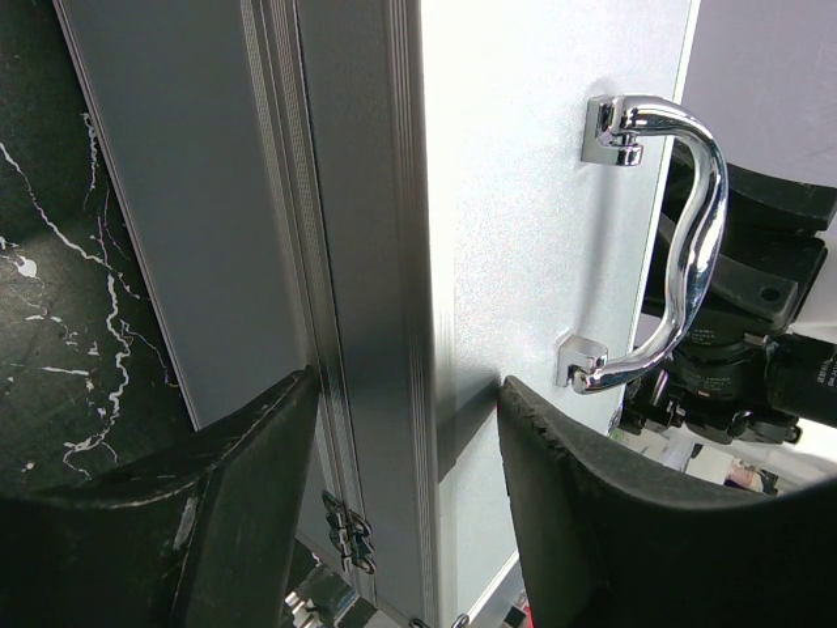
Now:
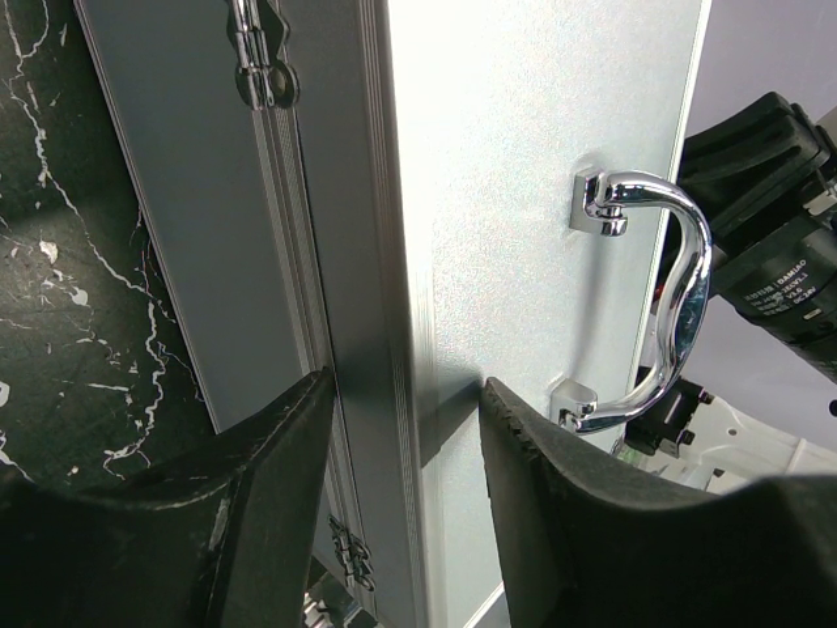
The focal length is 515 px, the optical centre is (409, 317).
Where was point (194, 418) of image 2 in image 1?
[164, 405]
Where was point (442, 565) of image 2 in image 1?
[450, 540]
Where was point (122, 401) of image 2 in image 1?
[82, 386]
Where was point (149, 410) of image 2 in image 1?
[114, 396]
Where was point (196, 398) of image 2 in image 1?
[167, 383]
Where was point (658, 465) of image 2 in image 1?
[641, 445]
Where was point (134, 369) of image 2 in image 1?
[94, 351]
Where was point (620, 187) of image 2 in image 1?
[636, 112]
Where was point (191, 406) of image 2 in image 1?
[161, 391]
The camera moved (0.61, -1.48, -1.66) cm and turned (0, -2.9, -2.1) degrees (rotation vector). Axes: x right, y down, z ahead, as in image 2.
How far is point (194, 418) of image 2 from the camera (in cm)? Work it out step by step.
Same point in image 1: (164, 405)
Lens distortion: small
Without the rotation = (164, 405) rotated by (0, 2.9, 2.1) degrees = (192, 395)
Shift in y = 395 − 418 = -23 px
Pixels from centre = 395 − 317 = 78 px
Depth = (focal length × move down − pixels from centre × move ahead) / shift = (515 × (-1.48) − 78 × (-1.66)) / (-23) = (-762.2 − (-129.48)) / (-23) = -632.72 / (-23) = 27.5 cm
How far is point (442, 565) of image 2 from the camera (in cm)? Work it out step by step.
Same point in image 1: (450, 540)
Lens distortion: small
Without the rotation = (450, 540) rotated by (0, 2.9, 2.1) degrees = (468, 543)
Shift in x = 468 − 442 = 26 px
Pixels from centre = 468 − 409 = 59 px
Depth = (focal length × move right − pixels from centre × move ahead) / shift = (515 × 0.61 − 59 × (-1.66)) / 26 = (314.15 − (-97.94)) / 26 = 412.09 / 26 = 15.8 cm
